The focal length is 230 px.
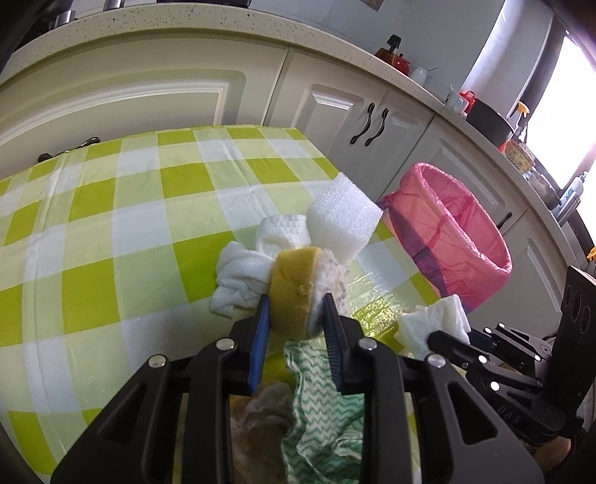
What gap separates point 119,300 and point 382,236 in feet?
0.953

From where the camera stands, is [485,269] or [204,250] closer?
[204,250]

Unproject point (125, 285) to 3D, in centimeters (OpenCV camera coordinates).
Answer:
(-13.2, 3.1, 13.9)

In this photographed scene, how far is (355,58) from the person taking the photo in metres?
0.312

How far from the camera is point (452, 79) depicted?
613 millimetres

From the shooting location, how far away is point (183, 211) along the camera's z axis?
201mm

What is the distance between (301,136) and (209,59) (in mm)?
217

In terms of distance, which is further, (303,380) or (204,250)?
(204,250)

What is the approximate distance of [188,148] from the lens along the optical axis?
0.864 ft

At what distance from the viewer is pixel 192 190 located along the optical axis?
222mm

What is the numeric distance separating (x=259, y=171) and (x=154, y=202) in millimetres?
135

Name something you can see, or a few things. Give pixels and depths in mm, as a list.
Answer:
- yellow sponge (293,289): 118 mm
- pink-lined bin (451,241): 229 mm
- checked tablecloth (111,239): 155 mm
- white foam block (343,219): 165 mm
- green wavy-patterned rag (320,405): 105 mm
- crumpled white cloth (242,277): 139 mm

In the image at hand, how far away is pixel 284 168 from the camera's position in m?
0.300

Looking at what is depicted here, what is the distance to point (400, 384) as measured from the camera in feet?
0.179

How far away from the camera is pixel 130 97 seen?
0.710 ft

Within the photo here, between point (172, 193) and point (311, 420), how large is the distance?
23.0 centimetres

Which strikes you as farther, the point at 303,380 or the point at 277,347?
the point at 277,347

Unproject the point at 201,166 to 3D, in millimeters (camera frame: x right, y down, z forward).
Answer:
(-115, -95, 249)
